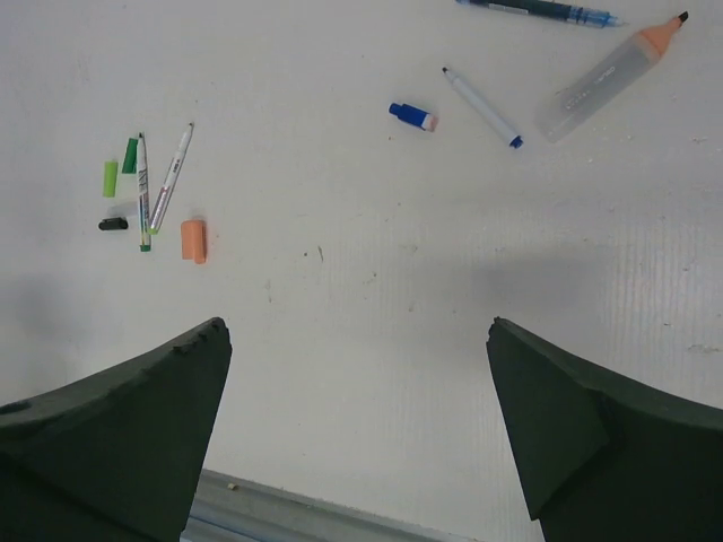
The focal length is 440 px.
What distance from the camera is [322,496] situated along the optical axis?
1.350 feet

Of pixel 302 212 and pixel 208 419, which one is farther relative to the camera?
pixel 302 212

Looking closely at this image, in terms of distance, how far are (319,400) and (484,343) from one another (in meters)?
0.164

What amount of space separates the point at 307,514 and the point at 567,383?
0.404m

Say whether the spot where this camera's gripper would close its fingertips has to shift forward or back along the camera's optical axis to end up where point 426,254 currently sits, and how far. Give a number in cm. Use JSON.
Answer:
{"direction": "forward", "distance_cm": 20.7}

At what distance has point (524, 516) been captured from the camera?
33.1 cm

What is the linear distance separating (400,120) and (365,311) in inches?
6.41

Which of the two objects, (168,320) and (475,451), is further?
(168,320)

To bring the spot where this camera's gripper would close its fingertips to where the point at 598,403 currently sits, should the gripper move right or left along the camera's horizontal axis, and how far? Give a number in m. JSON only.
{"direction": "right", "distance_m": 0.045}

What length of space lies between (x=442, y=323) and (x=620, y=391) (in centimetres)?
27.0

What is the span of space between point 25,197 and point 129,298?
9.95 inches

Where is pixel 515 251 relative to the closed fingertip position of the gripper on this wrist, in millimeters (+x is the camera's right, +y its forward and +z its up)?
(115, 177, 35)

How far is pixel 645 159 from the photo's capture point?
28.8 cm

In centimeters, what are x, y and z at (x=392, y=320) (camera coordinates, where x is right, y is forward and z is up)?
(2.5, 37.3, -3.9)

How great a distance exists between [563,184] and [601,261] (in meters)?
0.060

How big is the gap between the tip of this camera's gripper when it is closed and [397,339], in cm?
22.8

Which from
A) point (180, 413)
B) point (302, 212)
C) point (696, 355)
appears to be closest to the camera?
point (180, 413)

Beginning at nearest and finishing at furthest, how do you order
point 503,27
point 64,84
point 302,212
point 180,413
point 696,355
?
point 180,413 → point 696,355 → point 503,27 → point 302,212 → point 64,84

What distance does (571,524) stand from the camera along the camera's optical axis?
9.1cm

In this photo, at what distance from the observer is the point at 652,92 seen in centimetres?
28.4

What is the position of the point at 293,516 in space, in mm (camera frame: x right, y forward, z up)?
(-69, 431, -240)

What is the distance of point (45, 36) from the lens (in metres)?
0.571

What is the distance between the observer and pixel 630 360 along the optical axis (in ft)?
0.973

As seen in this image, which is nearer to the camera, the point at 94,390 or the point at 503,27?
the point at 94,390

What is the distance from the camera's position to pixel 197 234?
1.476 ft

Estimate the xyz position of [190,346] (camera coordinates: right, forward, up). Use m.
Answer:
(-0.045, 0.114, -0.019)

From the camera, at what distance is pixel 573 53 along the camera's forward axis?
0.994 feet
